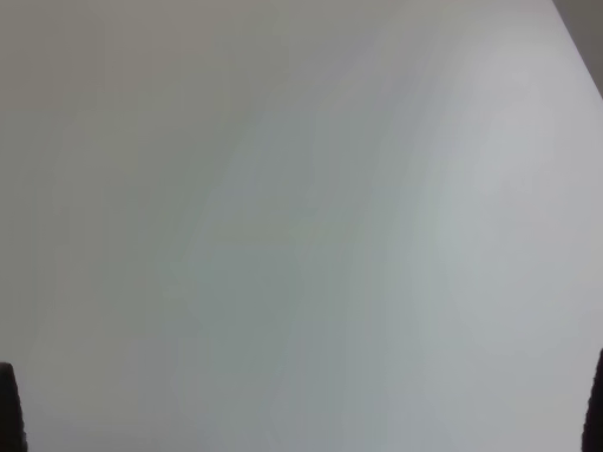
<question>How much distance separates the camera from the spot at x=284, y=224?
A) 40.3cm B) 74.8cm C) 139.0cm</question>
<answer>A</answer>
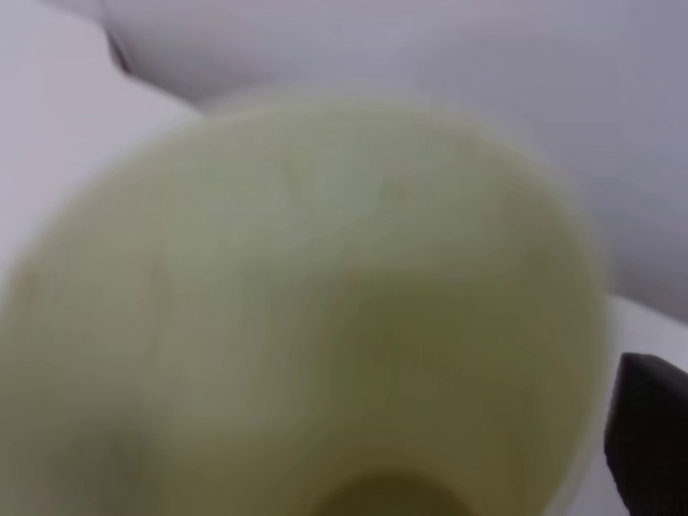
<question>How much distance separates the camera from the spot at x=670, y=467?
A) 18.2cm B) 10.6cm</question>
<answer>B</answer>
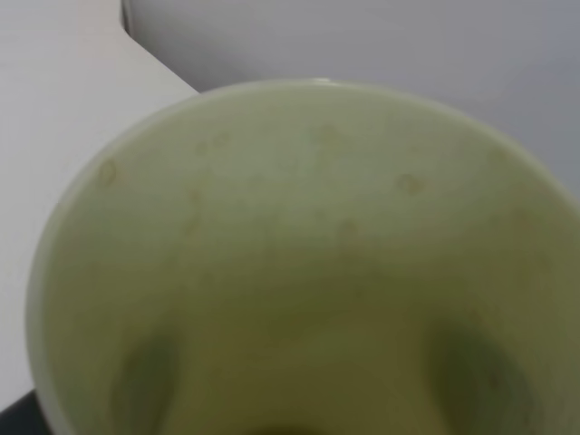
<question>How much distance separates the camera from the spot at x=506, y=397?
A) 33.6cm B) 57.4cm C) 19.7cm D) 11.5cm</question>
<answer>D</answer>
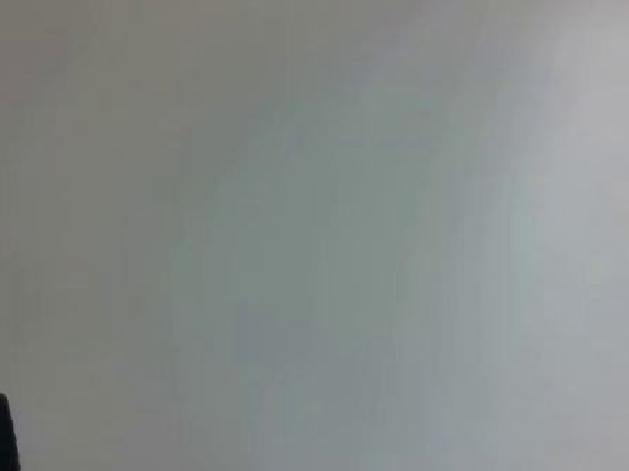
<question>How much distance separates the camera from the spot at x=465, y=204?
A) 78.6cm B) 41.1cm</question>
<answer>B</answer>
